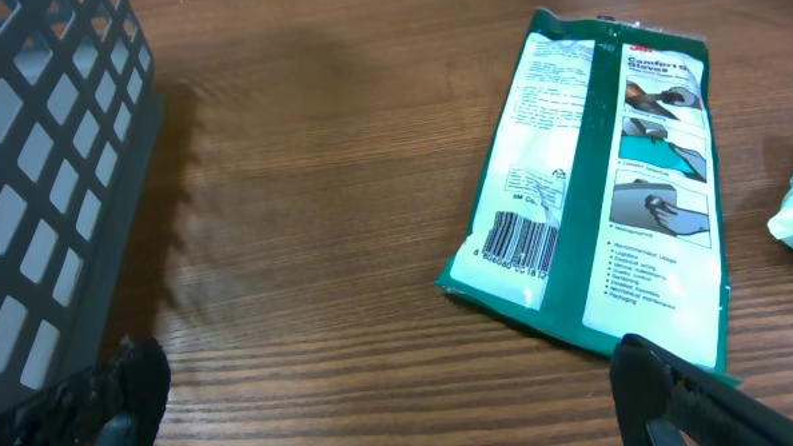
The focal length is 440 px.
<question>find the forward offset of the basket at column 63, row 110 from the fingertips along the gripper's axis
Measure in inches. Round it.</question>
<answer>5</answer>
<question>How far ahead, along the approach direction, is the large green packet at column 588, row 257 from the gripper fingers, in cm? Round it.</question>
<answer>12</answer>
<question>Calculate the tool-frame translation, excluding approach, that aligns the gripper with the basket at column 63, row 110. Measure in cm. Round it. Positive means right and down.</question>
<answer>[-16, -2]</answer>
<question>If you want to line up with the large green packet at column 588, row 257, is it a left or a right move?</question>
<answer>right</answer>
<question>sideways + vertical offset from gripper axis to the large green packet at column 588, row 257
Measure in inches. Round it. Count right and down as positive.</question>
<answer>[4, 2]</answer>
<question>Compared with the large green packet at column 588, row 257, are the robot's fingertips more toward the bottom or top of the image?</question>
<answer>bottom</answer>
